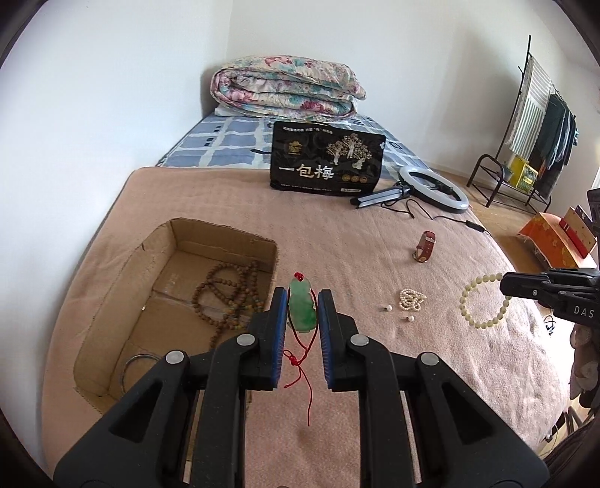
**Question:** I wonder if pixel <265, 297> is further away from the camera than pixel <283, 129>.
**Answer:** No

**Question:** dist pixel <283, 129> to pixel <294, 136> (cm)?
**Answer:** Looks like 2.6 centimetres.

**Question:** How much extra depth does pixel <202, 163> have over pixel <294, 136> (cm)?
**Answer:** Pixel <202, 163> is farther by 14.1 centimetres.

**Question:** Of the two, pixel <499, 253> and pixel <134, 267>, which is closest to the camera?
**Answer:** Pixel <134, 267> is in front.

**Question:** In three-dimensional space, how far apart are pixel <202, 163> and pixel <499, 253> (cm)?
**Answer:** It comes to 84.4 centimetres.

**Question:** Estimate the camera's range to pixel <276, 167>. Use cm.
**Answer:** 45.2 centimetres.

